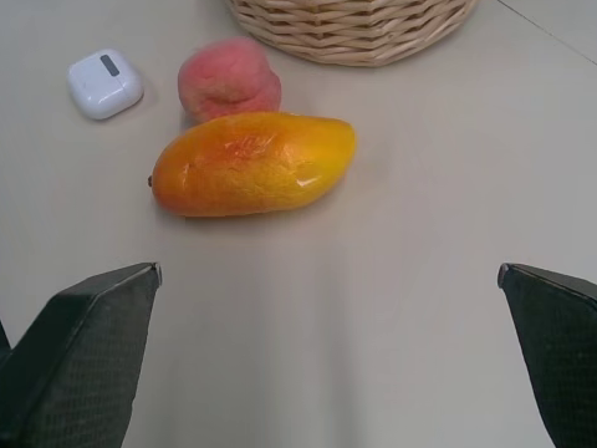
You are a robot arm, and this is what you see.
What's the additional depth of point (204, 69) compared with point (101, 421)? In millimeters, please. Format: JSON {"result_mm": 213}
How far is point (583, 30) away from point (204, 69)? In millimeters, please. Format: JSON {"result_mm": 268}
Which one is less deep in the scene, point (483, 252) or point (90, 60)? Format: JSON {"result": "point (483, 252)"}
